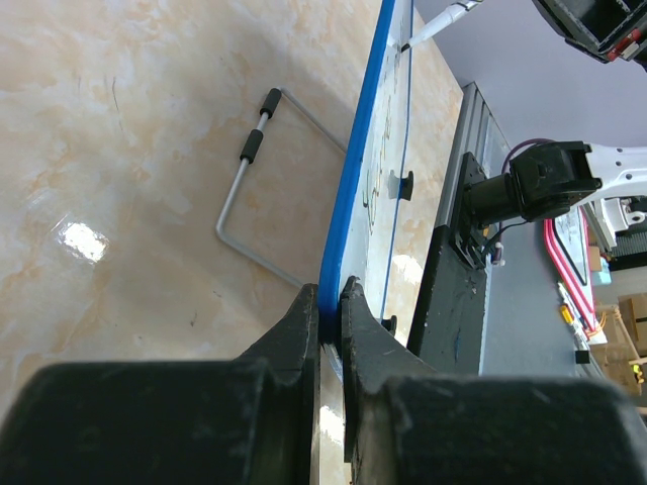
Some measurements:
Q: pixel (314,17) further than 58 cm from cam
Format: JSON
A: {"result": false}
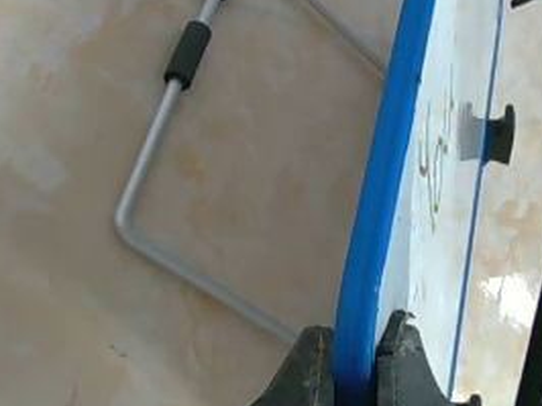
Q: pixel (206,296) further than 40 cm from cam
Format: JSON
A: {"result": false}
